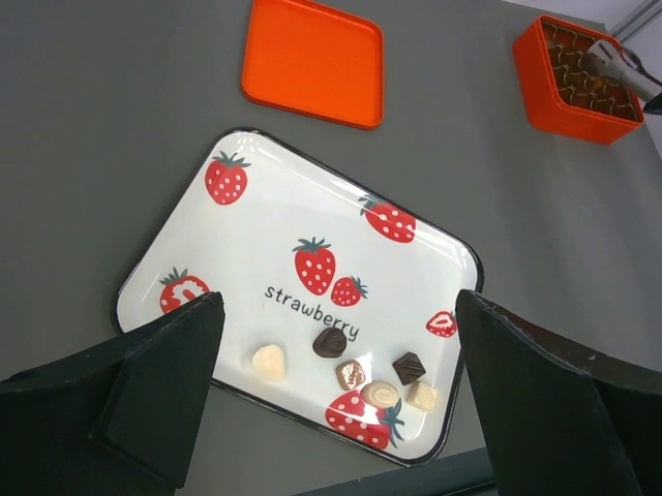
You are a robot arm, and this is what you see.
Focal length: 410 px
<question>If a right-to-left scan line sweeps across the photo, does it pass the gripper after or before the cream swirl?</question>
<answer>after</answer>
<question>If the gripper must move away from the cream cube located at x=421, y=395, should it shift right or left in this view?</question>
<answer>left</answer>
